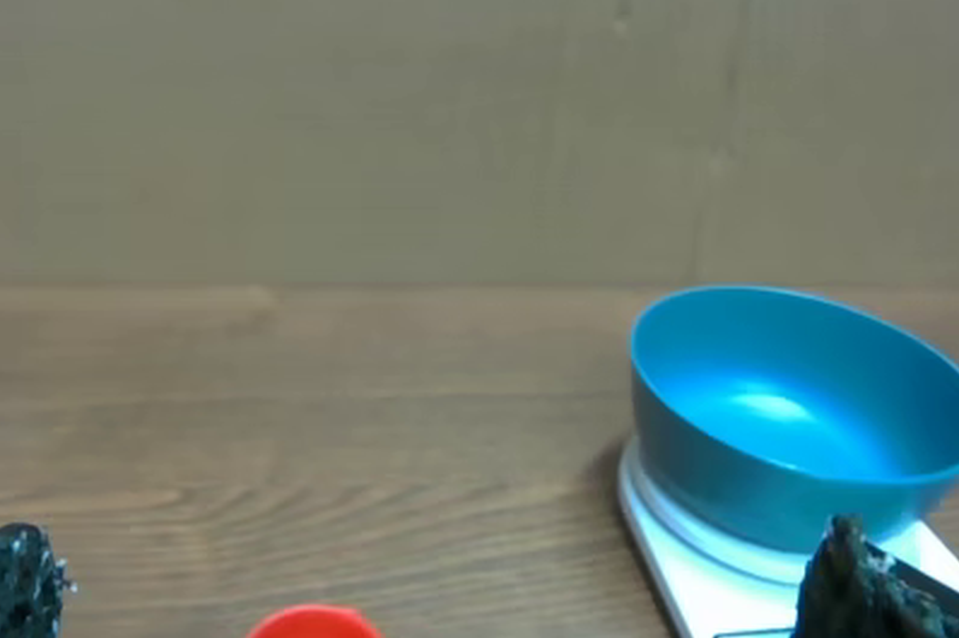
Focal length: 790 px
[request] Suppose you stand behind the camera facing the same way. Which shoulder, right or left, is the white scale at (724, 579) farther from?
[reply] left
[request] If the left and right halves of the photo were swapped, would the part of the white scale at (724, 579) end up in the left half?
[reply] yes
